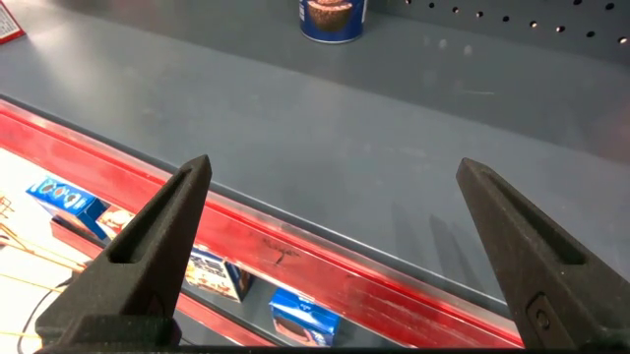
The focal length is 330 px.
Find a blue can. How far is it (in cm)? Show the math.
Pixel: (331, 18)
Opposite edges: (300, 21), (363, 21)
Size in the image = 363 − 300 = 63 px
Real size ≈ 5.6 cm
Distance from the camera = focal length × real size / size in the image = 330 × 5.6 / 63 = 29.3 cm
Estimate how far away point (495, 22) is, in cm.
31.4
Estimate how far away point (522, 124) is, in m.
0.224
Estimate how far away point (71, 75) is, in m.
0.272
